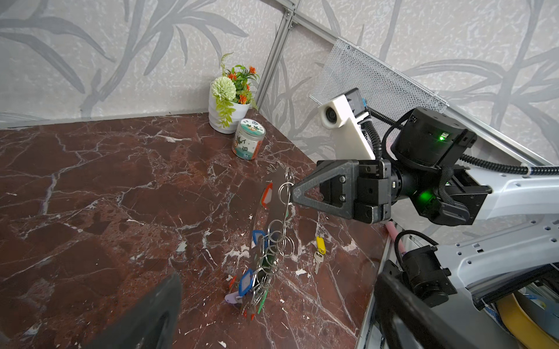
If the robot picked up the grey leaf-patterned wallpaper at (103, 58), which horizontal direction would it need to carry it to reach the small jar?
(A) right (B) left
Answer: A
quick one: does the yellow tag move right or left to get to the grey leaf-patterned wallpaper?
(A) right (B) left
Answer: B
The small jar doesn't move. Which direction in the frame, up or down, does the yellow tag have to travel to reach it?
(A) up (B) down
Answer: A
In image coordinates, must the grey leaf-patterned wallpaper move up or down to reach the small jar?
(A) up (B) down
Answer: B
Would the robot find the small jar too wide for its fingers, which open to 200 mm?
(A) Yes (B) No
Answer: B
